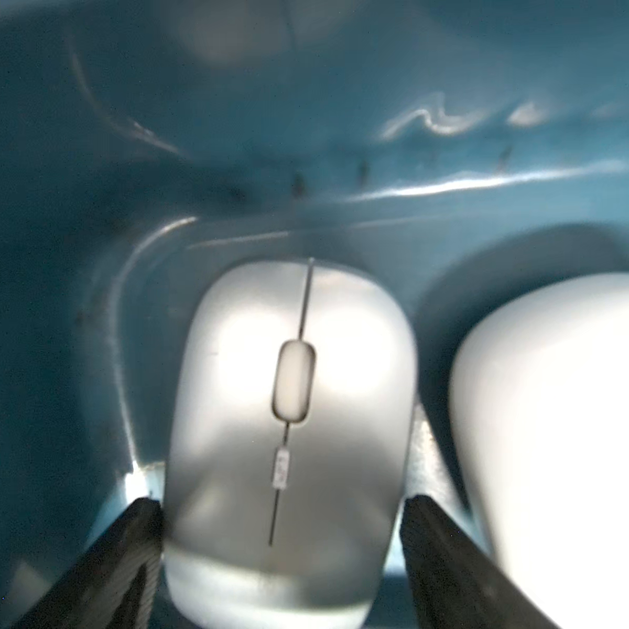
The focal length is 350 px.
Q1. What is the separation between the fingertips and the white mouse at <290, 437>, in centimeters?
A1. 3.1 cm.

